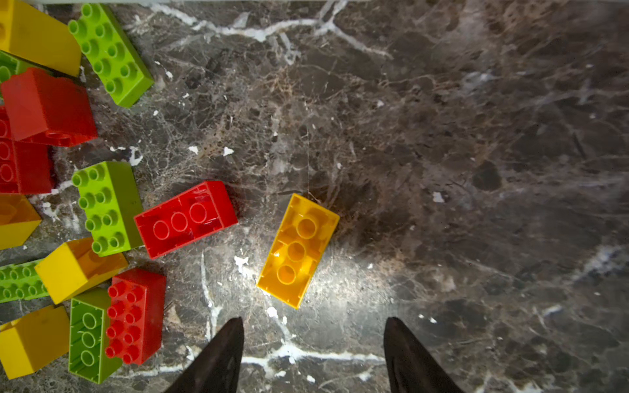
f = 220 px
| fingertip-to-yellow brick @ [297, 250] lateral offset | 0.7 cm left. |
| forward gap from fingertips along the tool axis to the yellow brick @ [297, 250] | 5.1 cm. |
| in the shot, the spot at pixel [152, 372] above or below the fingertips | Below. |
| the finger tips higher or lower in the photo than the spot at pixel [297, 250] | Lower. |
